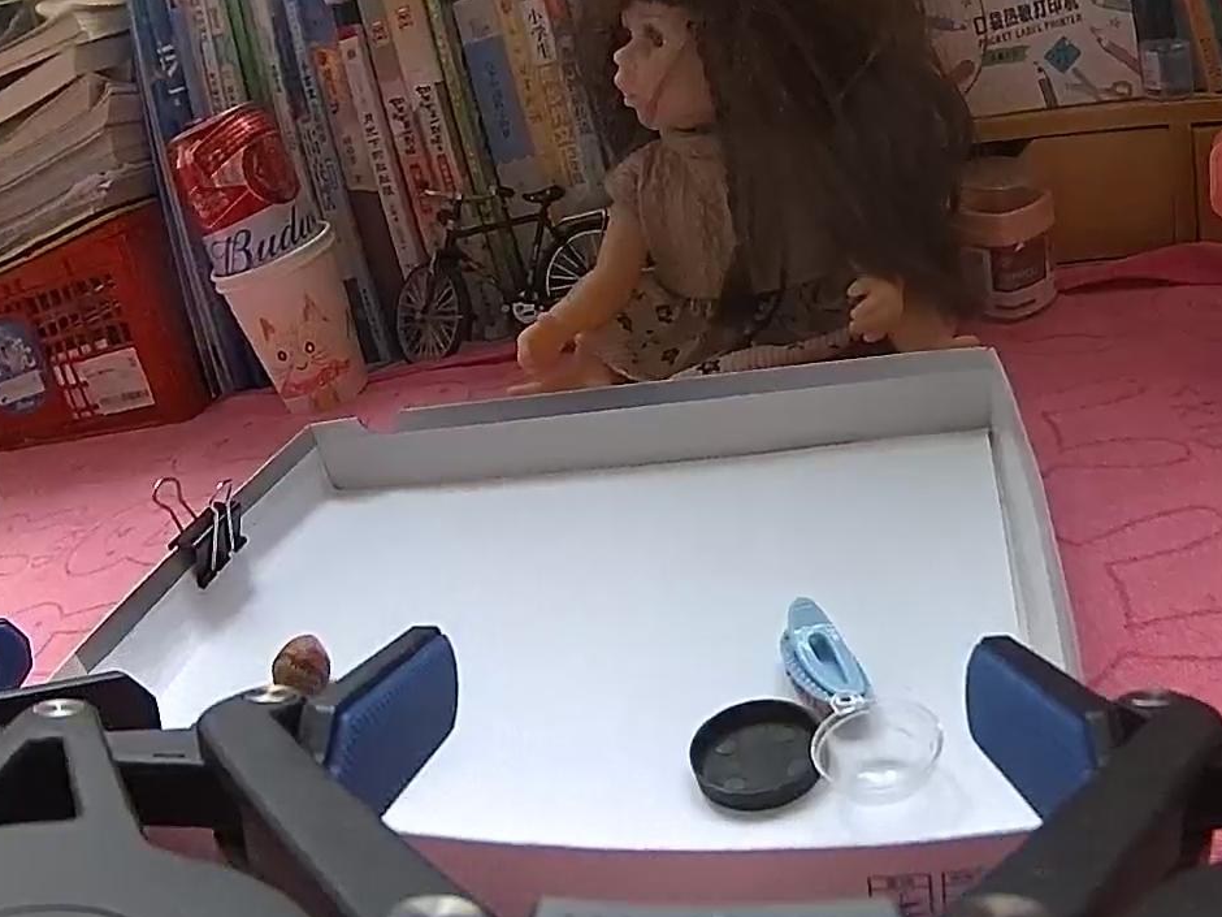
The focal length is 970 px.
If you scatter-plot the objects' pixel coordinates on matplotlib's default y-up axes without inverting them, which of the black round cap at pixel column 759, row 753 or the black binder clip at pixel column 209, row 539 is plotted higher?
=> the black round cap
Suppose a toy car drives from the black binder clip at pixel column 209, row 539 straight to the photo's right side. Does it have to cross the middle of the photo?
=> yes
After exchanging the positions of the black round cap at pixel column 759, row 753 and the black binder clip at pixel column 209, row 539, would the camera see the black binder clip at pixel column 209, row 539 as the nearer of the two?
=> yes
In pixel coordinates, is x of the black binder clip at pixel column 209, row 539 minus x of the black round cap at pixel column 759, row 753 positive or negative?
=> negative
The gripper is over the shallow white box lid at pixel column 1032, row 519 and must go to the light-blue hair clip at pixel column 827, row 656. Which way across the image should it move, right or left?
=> left
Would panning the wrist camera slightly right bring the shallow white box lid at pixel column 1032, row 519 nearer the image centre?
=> yes
